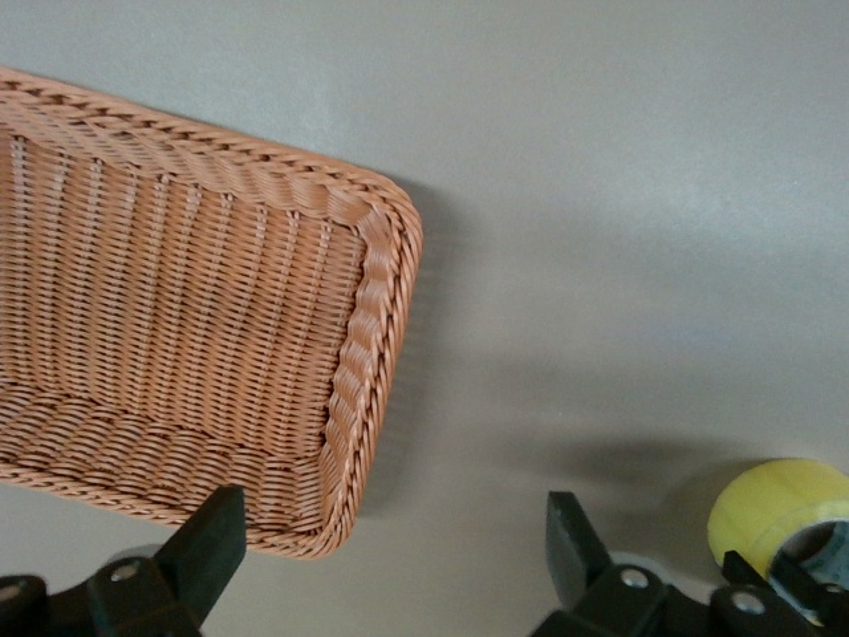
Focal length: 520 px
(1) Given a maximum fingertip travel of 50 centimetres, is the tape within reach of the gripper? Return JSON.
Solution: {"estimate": true}
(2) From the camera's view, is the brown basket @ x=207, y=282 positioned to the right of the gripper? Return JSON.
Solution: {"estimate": false}
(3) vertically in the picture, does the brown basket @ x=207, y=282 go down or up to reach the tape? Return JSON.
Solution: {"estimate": "down"}
